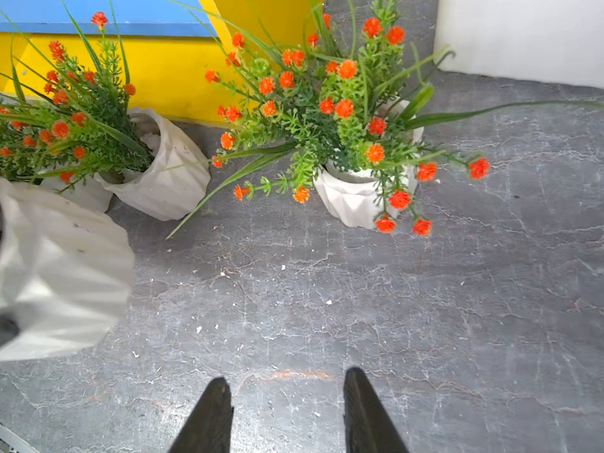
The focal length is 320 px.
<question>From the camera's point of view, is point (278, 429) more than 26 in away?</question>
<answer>No.</answer>
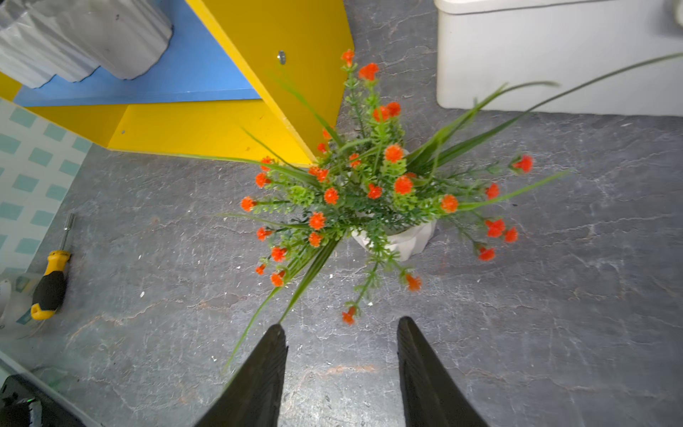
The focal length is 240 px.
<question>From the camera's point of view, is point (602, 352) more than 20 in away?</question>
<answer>No.</answer>
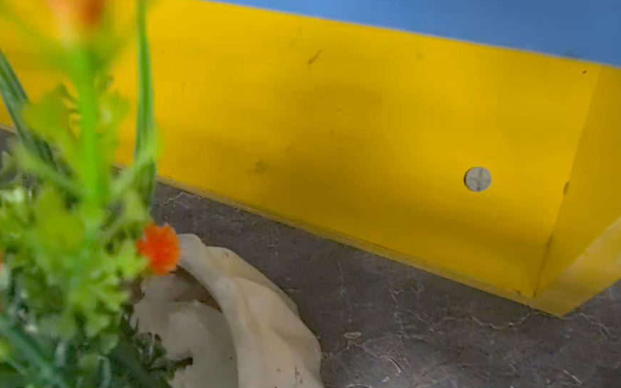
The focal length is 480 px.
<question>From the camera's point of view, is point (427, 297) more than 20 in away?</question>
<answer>No.</answer>
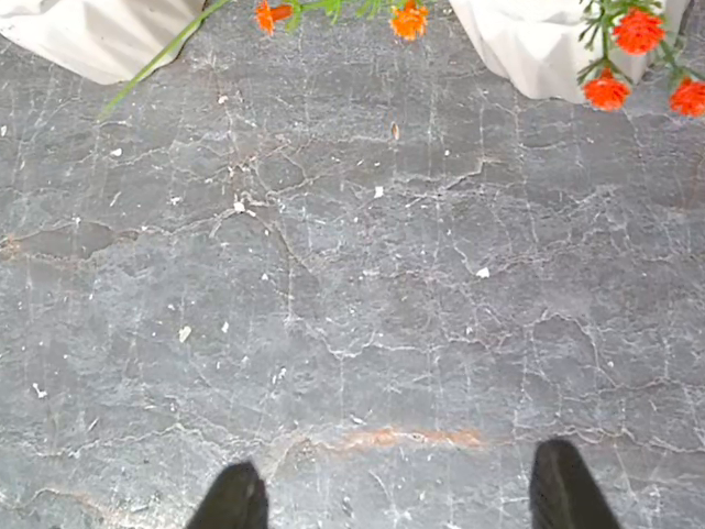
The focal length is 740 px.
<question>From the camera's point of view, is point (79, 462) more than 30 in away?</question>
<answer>No.</answer>
